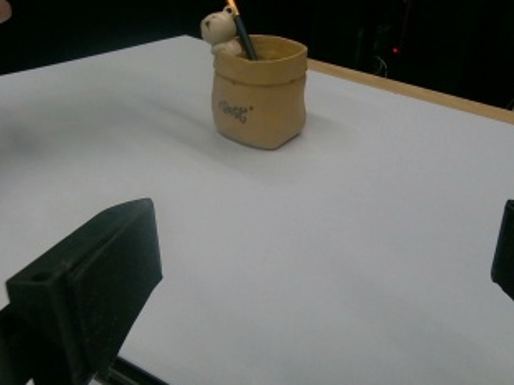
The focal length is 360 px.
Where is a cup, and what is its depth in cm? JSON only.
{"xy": [260, 103], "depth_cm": 28.6}
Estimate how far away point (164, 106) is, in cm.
38.2
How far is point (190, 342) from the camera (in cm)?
16.9
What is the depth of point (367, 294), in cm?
19.3
